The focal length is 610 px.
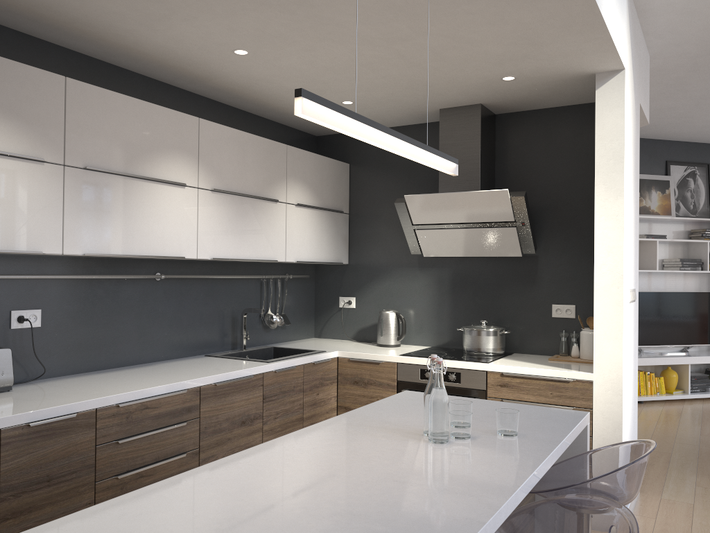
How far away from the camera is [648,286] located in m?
7.19

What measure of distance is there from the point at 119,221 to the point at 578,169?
2.82 meters

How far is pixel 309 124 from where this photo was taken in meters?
4.65

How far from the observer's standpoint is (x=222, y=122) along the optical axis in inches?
161

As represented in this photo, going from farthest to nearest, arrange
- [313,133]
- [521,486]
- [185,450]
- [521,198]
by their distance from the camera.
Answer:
[313,133], [521,198], [185,450], [521,486]

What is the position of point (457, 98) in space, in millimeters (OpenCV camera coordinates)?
(655, -1066, 3914)

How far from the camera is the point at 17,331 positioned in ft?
9.47

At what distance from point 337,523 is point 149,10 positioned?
2.27 m

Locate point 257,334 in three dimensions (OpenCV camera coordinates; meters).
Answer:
(-0.70, 0.49, 4.40)

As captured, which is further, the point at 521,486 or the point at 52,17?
the point at 52,17

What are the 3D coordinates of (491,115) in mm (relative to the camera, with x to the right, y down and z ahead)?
(938, -1033, 4213)

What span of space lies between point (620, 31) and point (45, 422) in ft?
10.5

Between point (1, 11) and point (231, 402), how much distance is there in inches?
83.4

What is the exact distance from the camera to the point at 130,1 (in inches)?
100

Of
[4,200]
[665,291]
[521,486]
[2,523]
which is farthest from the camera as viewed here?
[665,291]

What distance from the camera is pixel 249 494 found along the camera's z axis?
4.87ft

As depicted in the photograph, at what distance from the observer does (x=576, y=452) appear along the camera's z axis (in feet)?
7.90

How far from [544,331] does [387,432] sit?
233cm

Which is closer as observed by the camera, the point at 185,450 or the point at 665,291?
the point at 185,450

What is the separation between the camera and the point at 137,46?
120 inches

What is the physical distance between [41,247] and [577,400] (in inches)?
111

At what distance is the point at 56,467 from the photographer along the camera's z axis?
7.90ft

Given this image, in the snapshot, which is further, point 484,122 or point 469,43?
point 484,122
